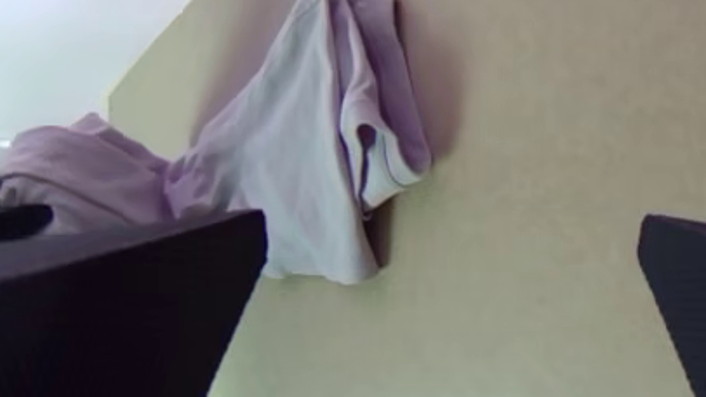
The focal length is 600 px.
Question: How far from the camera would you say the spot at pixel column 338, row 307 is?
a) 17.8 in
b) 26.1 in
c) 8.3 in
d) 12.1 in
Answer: a

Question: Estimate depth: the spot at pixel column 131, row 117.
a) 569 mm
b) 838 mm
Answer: b

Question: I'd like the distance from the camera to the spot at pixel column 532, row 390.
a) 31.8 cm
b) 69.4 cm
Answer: a

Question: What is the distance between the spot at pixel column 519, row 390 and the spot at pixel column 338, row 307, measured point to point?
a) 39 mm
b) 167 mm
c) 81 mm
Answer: b

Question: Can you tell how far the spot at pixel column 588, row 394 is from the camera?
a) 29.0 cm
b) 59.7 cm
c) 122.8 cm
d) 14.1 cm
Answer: a

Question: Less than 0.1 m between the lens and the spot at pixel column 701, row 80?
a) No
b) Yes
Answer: a

